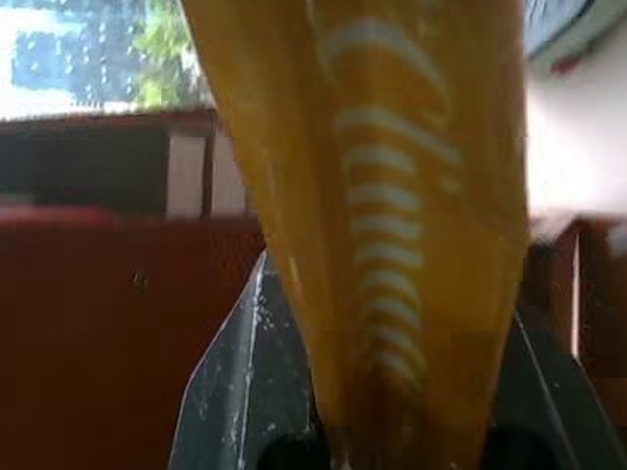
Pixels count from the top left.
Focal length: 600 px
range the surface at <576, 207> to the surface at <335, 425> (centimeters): 38
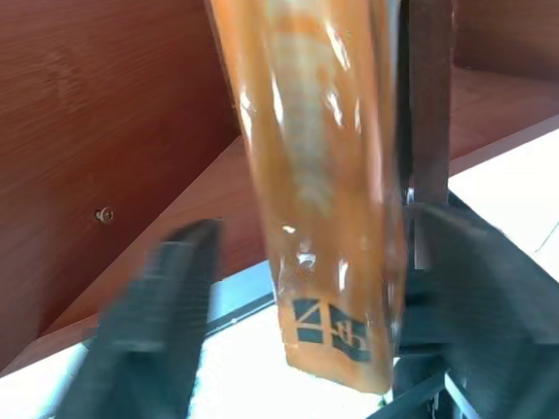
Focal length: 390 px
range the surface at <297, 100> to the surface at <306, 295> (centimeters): 5
